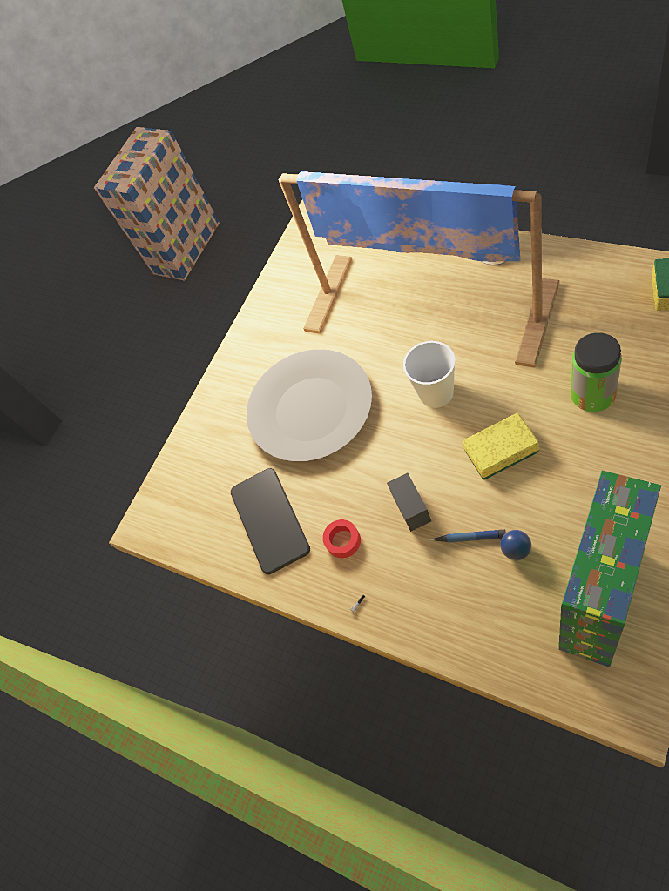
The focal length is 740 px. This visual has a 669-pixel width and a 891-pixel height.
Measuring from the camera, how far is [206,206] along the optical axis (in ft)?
8.391

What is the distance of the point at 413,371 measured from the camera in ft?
3.569

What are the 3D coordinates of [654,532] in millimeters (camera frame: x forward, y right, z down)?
(942, 409, 112)

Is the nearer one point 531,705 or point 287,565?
point 531,705

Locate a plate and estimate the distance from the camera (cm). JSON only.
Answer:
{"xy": [308, 405], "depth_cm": 116.2}

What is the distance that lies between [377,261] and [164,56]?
218.6cm

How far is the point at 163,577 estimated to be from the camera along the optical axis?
2040mm

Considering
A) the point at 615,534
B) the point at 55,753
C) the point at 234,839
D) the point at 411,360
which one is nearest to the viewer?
the point at 615,534

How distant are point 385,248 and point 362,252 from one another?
17.8 cm

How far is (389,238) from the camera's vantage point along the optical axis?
105.4 centimetres

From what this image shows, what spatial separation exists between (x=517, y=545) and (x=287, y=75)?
262.6 cm

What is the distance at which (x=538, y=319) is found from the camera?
111.2 cm

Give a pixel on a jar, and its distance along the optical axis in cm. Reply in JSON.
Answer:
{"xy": [595, 371], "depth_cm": 95.3}

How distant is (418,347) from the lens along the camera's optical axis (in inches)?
42.04

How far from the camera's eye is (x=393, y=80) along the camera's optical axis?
109.71 inches

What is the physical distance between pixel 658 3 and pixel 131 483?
2.469m

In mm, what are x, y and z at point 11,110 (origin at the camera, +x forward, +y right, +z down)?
(2873, -1256, -1307)

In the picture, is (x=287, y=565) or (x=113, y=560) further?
(x=113, y=560)

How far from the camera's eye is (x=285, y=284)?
1.299 meters
